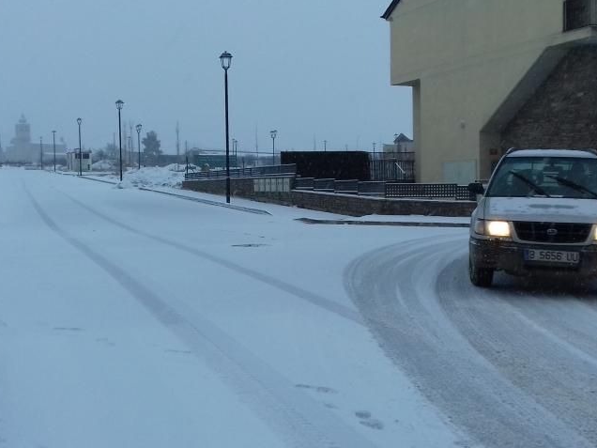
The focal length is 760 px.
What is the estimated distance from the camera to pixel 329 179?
28.1 metres

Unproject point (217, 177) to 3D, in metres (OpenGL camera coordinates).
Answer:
(-4.20, 2.39, -39.96)

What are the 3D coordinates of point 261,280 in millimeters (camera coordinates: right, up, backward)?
(-496, -758, -10351)

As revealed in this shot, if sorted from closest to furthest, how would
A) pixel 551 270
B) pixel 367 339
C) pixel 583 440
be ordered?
pixel 583 440 → pixel 367 339 → pixel 551 270

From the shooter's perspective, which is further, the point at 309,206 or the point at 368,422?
the point at 309,206

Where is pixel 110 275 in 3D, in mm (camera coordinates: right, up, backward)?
(-2626, -721, -10849)

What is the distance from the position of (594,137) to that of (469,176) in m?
5.07

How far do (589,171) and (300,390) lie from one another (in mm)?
6136

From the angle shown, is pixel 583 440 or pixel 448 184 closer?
pixel 583 440

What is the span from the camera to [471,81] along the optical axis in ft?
97.1

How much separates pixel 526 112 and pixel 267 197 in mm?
11180

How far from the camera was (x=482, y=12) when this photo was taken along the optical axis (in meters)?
29.0

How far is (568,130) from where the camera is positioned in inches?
1038

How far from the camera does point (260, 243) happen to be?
15.6 metres

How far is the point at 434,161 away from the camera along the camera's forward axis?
3226cm

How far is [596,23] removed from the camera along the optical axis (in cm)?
2523

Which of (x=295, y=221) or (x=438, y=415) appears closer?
(x=438, y=415)

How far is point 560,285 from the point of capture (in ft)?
32.3

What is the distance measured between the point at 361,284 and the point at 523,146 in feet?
64.9

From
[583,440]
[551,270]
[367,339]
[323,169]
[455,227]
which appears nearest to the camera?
[583,440]

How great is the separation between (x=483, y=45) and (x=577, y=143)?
18.0 feet

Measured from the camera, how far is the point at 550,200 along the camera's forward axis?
921cm

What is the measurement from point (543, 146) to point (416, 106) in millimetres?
9464
